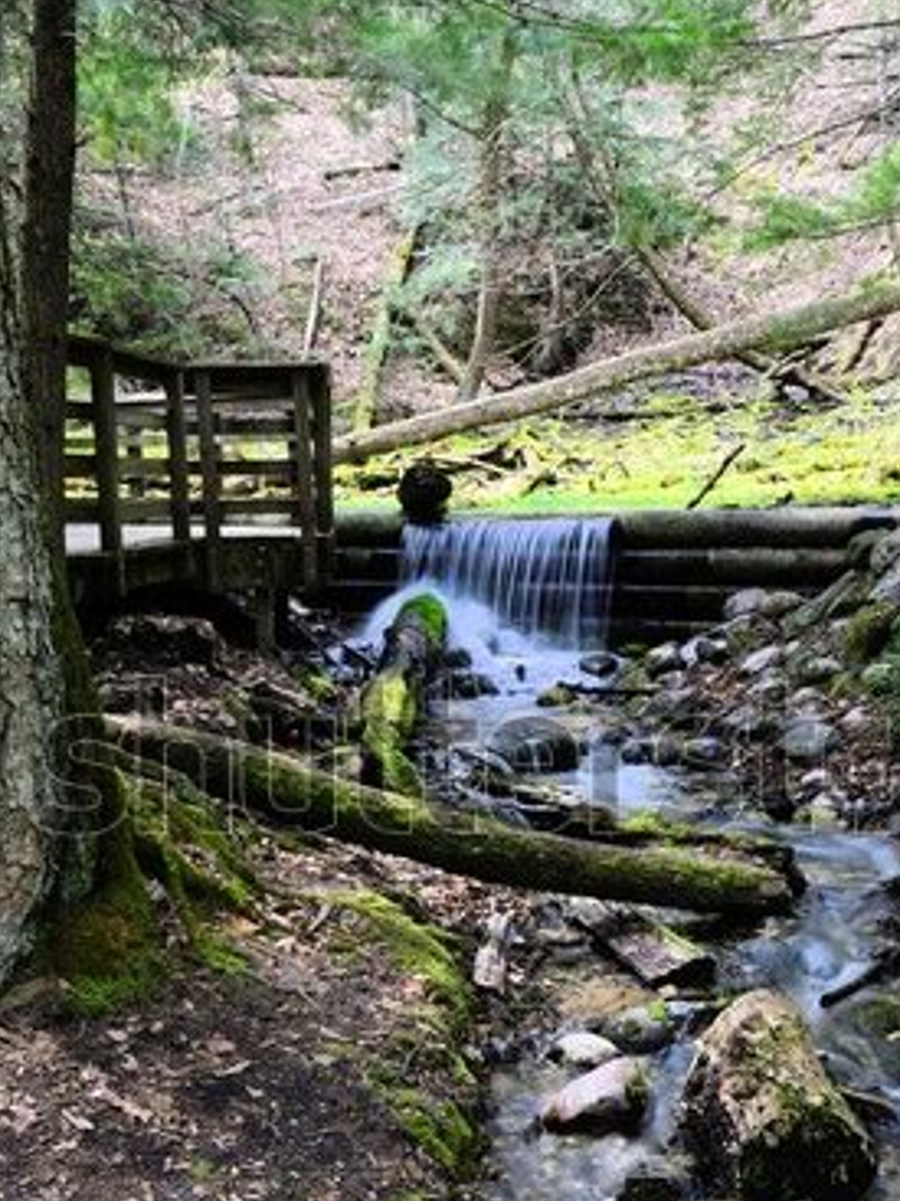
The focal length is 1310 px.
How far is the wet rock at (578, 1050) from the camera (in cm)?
506.6
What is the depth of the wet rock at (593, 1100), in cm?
463.3
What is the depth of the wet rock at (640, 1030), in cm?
520.7
